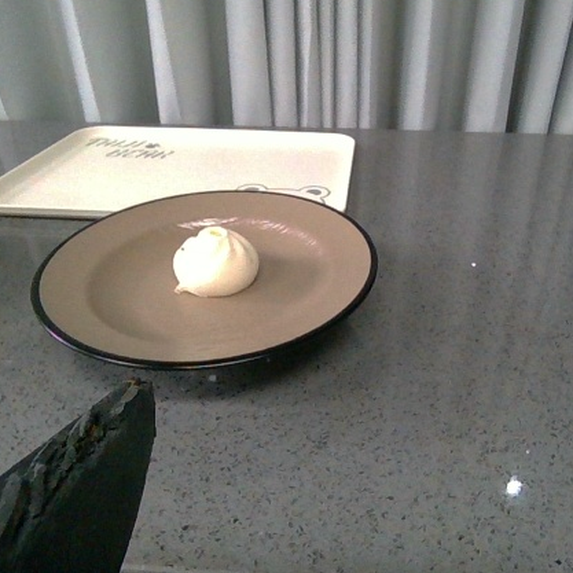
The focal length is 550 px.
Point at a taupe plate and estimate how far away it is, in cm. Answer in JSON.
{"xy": [105, 298], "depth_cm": 36.0}
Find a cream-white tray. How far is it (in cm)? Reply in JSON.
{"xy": [102, 169], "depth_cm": 65.1}
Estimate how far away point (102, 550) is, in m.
0.083
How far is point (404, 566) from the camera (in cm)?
23.5
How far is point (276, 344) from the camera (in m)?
0.294
